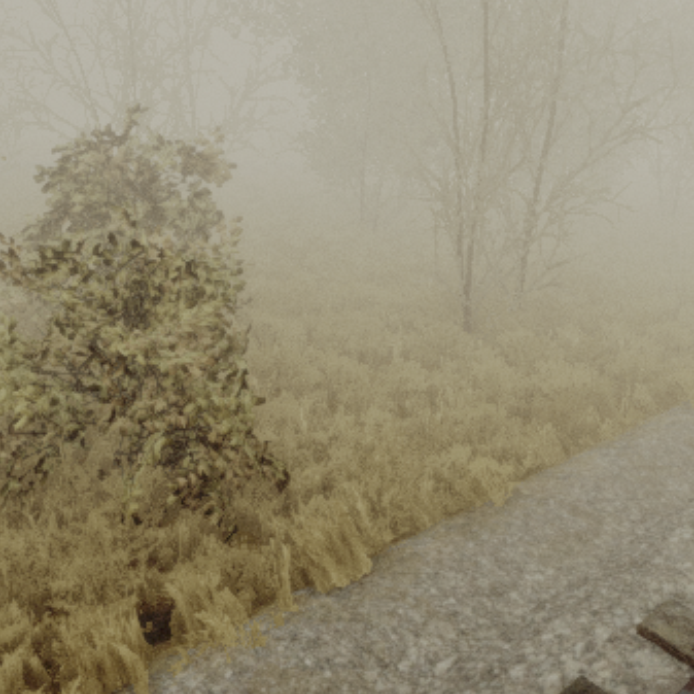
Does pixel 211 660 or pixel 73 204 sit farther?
pixel 73 204

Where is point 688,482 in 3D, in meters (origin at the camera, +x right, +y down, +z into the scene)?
(3.03, 1.18, 5.95)

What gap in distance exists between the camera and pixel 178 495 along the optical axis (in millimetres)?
5527

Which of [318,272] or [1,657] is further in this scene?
[318,272]

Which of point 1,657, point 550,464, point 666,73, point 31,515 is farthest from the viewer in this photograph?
point 666,73

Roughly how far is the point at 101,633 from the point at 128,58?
15973 millimetres

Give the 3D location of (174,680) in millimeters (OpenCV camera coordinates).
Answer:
(-956, 1822, 3783)

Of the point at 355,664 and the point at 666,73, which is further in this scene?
the point at 666,73

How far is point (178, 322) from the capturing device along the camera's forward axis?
17.7 ft

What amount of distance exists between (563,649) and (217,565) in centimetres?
241

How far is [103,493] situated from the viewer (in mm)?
6212

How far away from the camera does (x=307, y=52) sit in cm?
2062

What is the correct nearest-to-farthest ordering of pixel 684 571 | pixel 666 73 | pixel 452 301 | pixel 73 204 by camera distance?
1. pixel 684 571
2. pixel 73 204
3. pixel 452 301
4. pixel 666 73

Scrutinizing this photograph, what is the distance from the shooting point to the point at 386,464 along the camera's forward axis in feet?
18.8

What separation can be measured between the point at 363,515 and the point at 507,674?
6.28ft

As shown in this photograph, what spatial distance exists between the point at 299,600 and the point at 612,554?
2278 millimetres

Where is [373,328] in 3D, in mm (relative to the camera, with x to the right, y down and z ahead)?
(402, -318, 9956)

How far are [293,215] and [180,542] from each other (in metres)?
14.9

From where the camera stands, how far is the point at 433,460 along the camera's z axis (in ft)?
20.9

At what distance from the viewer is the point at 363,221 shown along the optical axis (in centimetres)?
1816
